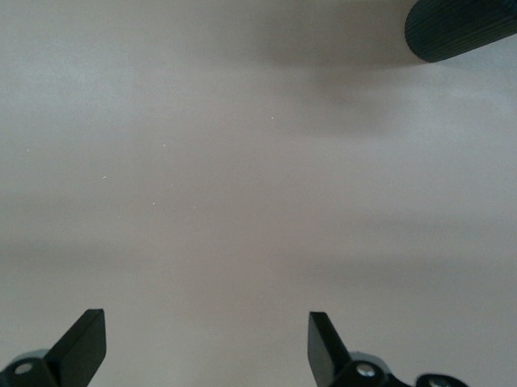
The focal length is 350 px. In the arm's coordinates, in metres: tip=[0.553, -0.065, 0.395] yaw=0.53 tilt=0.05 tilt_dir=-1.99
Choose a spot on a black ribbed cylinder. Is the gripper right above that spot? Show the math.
Black ribbed cylinder: at (464, 14)
Spot straight below the gripper: (234, 195)
Gap right in the picture ≈ 0.249 m
Gap up in the picture ≈ 0.215 m
Picture right, in the arm's axes = (cos(yaw), sin(yaw)) = (cos(0.53), sin(0.53)) = (0.863, 0.506)
Picture up, in the arm's axes = (-sin(yaw), cos(yaw)) = (-0.506, 0.863)
Move = gap right × picture right + gap up × picture up = 0.249 × (0.863, 0.506) + 0.215 × (-0.506, 0.863) = (0.106, 0.312) m
Goal = tip + move = (0.553, -0.065) + (0.106, 0.312) = (0.659, 0.247) m
Distance to move = √(0.106² + 0.312²) = 0.330 m
Lined up (within 0.02 m)? 0.330 ≥ 0.02, so no
